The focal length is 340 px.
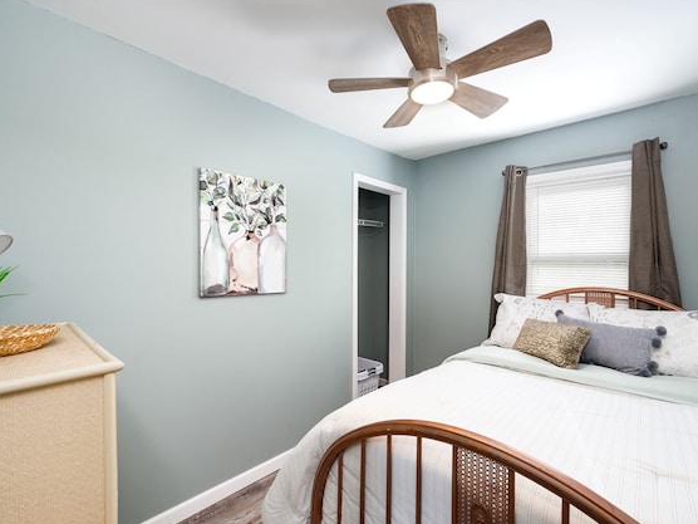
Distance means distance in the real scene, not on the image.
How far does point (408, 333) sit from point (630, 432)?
2422 mm

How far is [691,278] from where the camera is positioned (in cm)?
220

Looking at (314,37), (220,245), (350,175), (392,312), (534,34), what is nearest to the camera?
(534,34)

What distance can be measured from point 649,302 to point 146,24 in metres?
3.36

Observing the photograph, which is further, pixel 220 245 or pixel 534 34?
pixel 220 245

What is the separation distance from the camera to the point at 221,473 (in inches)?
81.3

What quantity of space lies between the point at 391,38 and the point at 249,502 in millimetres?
2703

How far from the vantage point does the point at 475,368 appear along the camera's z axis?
6.45 ft

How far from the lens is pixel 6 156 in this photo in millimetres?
1424

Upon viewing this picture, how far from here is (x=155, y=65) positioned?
1823 mm

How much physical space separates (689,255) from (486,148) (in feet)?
5.56

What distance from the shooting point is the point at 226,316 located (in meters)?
2.10

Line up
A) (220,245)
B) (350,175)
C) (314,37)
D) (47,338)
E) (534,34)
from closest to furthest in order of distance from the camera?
1. (47,338)
2. (534,34)
3. (314,37)
4. (220,245)
5. (350,175)

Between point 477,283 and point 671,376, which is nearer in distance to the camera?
point 671,376

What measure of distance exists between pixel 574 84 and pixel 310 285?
2.20 metres

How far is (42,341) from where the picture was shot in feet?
3.31

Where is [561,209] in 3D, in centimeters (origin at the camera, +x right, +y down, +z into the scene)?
(177, -44, 276)

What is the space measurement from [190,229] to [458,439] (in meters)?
1.71

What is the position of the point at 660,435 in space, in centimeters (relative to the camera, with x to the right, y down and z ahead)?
(114, 63, 120)

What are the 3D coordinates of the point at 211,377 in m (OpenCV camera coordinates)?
(-0.82, 0.69, 2.03)

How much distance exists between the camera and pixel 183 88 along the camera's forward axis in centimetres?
193

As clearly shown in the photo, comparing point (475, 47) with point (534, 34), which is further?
point (475, 47)

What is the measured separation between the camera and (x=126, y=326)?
1.71 m
